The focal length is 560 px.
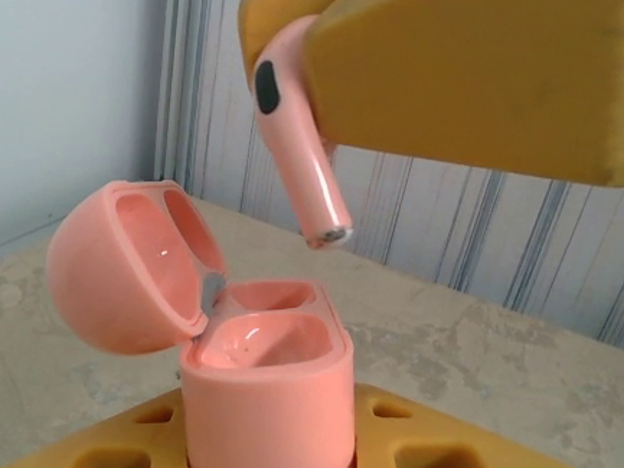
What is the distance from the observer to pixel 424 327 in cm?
62.9

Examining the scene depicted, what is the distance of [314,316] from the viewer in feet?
0.241

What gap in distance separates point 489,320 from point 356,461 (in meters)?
0.634

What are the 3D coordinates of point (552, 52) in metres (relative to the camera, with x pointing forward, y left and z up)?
(0.062, -0.026, 0.020)

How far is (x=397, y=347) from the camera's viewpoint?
1.925 feet

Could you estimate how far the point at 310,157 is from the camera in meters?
0.069

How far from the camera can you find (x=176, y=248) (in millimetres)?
82

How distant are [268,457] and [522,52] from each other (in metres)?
0.052

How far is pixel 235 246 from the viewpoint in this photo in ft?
2.332

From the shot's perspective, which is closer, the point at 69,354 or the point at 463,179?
the point at 69,354

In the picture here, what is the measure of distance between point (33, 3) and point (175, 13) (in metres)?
0.212

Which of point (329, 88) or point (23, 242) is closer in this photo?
point (329, 88)

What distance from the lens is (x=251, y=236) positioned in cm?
74.4

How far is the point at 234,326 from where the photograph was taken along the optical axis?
70 mm

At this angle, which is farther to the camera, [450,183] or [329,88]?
[450,183]

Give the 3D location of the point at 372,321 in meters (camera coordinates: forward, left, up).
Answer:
(0.622, -0.065, -0.095)

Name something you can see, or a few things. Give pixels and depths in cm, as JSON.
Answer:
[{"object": "case", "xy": [270, 431], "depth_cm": 6.1}]

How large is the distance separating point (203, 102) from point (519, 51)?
0.818 meters
